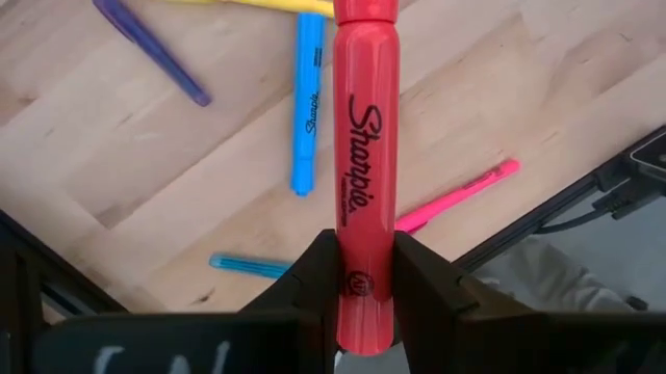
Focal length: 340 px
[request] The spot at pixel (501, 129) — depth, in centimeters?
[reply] 26.3 centimeters
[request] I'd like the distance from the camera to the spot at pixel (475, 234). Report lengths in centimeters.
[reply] 29.7 centimeters
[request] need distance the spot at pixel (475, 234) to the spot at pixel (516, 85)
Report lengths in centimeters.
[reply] 12.7 centimeters
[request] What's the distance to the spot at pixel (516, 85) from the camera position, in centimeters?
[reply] 25.2 centimeters
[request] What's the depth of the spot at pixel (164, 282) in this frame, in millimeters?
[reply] 272 millimeters
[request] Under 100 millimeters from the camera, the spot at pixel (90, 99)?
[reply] no
